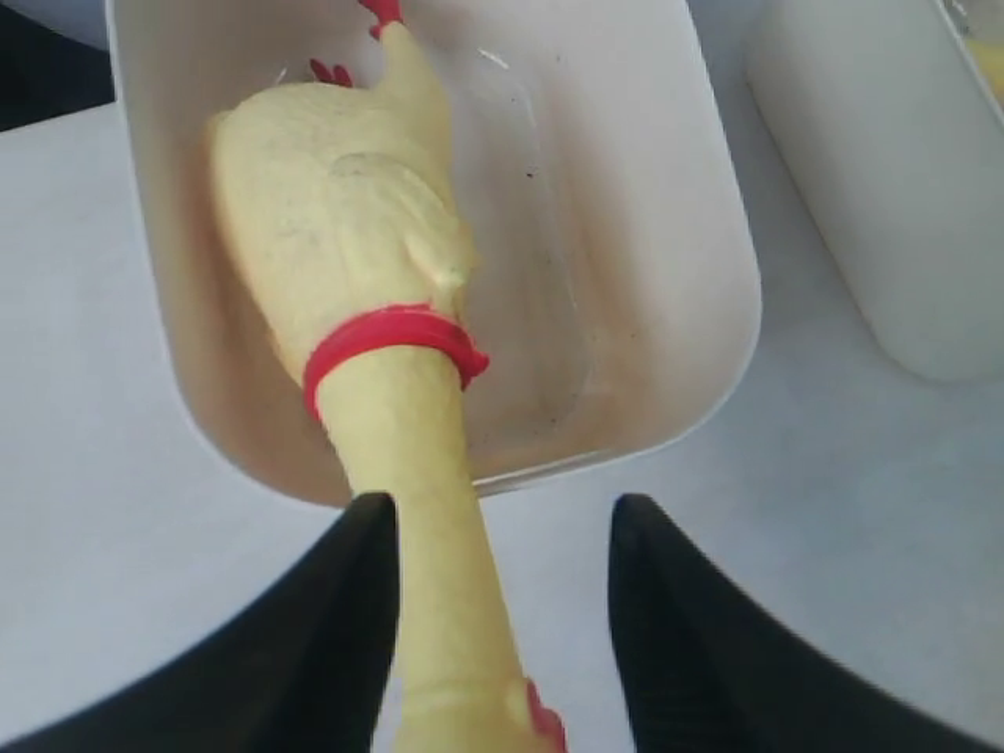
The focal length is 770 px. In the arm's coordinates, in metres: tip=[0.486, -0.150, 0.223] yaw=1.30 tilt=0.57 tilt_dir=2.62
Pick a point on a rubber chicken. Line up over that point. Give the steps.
Rubber chicken: at (347, 236)
Where the gripper would land: (461, 527)
Gap right in the image: about -0.031 m
Gap up in the image: about 0.083 m
Image right, in the arm's axes = (cos(yaw), sin(yaw)) = (cos(1.30), sin(1.30)) = (0.267, 0.964)
Image up, in the arm's axes = (-sin(yaw), cos(yaw)) = (-0.964, 0.267)
Move = gap right * image right + gap up * image up = -0.031 * (0.267, 0.964) + 0.083 * (-0.964, 0.267) = (-0.088, -0.008) m
Target = tip + move = (0.486, -0.150) + (-0.088, -0.008) = (0.398, -0.158) m
Length of the move = sqrt((-0.088)^2 + (-0.008)^2) = 0.088 m
Lined up before the move (within 0.02 m)? 0.088 >= 0.02, so no
